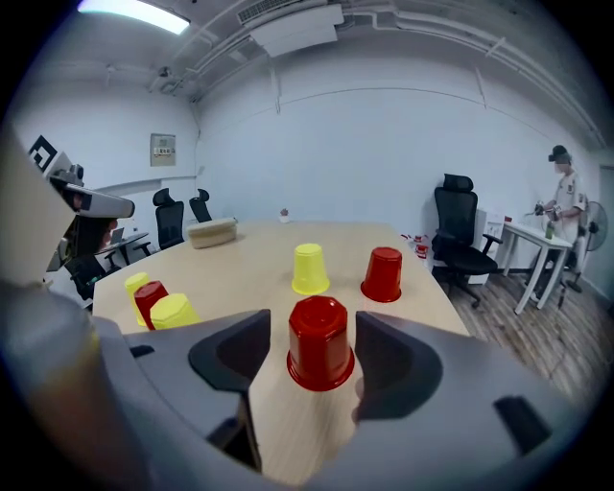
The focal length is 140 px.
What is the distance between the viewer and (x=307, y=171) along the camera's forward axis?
1.593m

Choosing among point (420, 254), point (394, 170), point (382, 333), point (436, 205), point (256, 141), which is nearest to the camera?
point (382, 333)

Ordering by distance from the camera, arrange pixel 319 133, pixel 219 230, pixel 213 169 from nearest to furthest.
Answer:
1. pixel 219 230
2. pixel 319 133
3. pixel 213 169

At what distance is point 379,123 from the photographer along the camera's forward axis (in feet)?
3.847

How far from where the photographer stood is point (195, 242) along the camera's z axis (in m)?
0.495

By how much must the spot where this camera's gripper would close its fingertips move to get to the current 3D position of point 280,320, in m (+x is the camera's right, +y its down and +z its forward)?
(-0.038, 0.059, 0.084)

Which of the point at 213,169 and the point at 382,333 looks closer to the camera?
the point at 382,333

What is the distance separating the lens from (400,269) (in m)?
0.206

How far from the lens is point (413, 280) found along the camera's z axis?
25.4 centimetres

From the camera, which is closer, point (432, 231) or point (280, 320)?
point (280, 320)

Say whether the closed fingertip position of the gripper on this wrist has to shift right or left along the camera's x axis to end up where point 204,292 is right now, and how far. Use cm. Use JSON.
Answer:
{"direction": "left", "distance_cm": 21.2}

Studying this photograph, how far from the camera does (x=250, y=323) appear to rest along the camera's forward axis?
0.219 feet

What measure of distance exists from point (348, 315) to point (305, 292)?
0.084 metres

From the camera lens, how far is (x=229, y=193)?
2059 mm

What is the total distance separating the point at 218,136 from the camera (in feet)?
5.930

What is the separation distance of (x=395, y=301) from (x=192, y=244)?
2.326 ft

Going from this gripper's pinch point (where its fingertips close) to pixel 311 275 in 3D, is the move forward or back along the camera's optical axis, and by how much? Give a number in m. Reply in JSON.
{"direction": "forward", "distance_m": 0.134}

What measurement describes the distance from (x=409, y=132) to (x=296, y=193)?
1436 millimetres

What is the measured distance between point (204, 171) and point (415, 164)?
10.378ft

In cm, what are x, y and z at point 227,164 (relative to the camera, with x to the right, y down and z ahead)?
(-131.0, -122.7, 190.7)

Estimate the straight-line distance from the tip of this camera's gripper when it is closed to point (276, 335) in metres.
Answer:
0.098

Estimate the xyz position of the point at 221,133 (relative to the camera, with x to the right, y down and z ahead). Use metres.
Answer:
(-1.467, -1.769, 1.778)

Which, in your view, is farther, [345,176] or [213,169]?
[213,169]

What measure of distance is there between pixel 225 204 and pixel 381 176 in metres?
2.301

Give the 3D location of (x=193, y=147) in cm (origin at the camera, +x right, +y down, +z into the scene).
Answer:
(-216.0, -174.8, 190.1)

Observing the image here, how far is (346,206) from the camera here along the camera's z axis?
1.588 metres

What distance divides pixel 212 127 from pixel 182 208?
168.5cm
